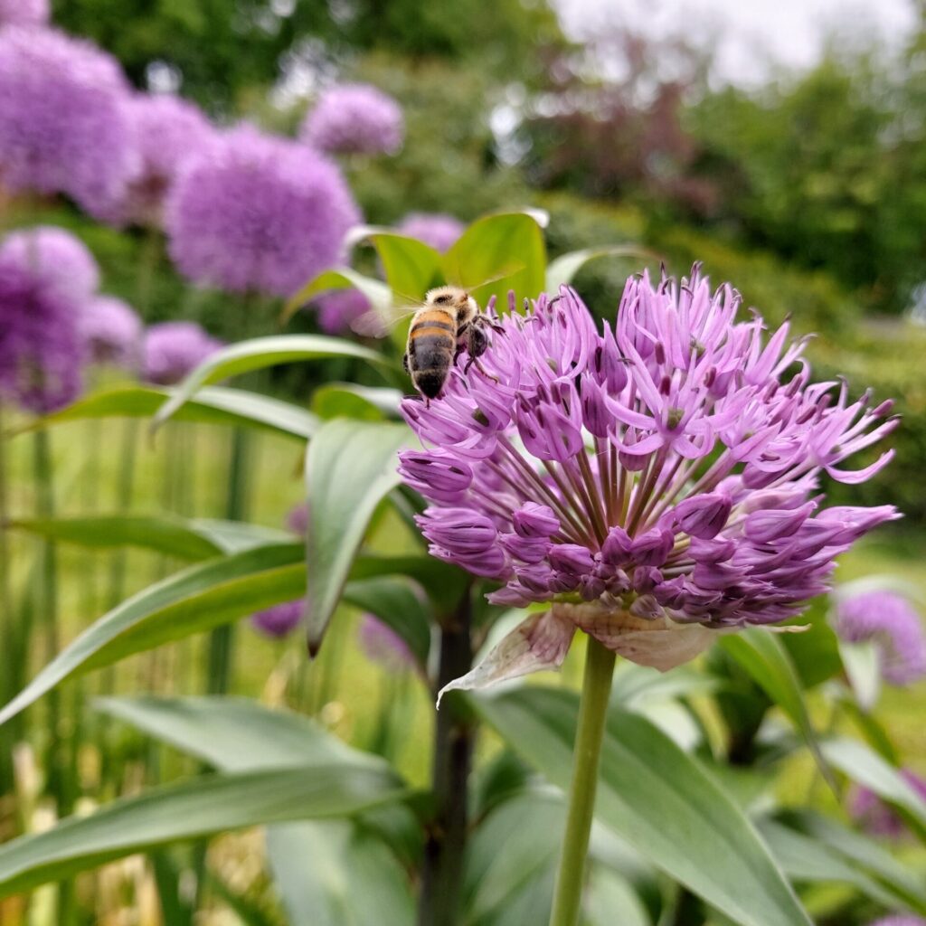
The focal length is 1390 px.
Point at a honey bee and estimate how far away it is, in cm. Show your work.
Position in the image: (439, 336)
Edge pixels: (402, 362), (478, 310)
Apparent size = sqrt((478 - 402)^2 + (362 - 310)^2) = 92 px
True size ≈ 1.2 cm
Distance = focal length * true size / apparent size = 1390 * 1.2 / 92 = 18.1 cm
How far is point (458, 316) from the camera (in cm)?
18.5
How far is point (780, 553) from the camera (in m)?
0.136
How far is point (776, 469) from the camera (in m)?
0.138
